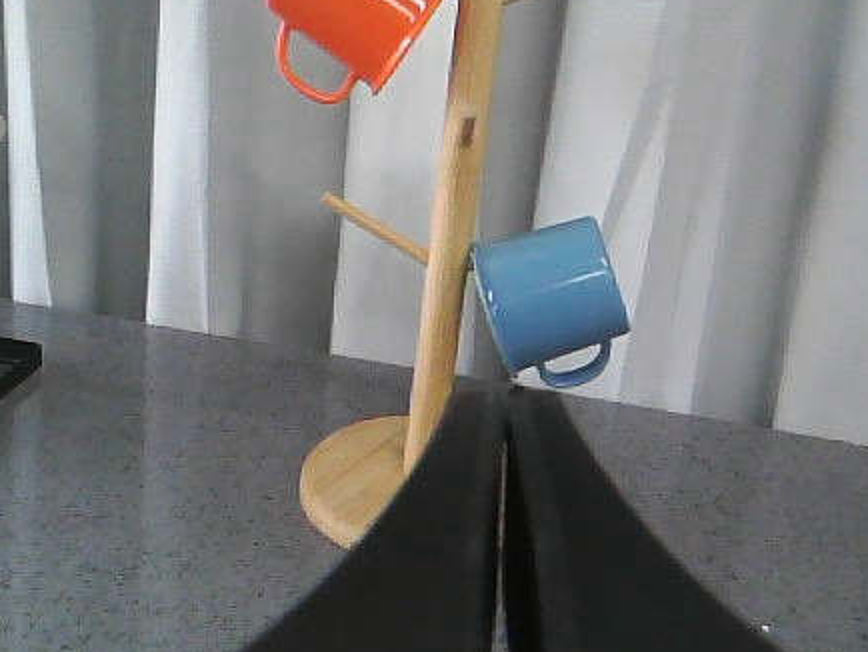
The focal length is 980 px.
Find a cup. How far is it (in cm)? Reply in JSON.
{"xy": [545, 283], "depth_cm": 49.2}
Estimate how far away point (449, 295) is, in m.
0.52
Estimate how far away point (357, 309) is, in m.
0.71
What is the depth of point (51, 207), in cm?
70.1
